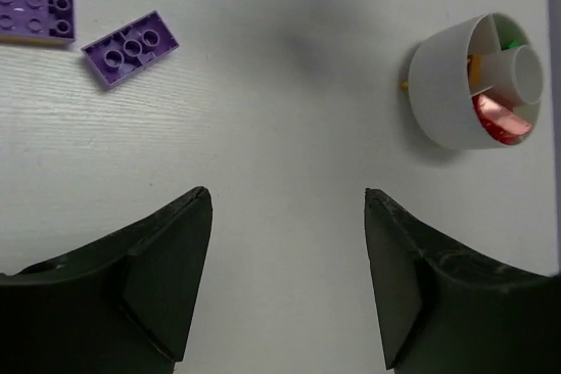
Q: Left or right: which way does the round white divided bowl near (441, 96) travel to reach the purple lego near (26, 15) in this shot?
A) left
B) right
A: A
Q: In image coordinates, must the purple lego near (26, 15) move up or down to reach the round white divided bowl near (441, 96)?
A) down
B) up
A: A
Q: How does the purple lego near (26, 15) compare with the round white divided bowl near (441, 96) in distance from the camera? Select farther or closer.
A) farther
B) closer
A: B
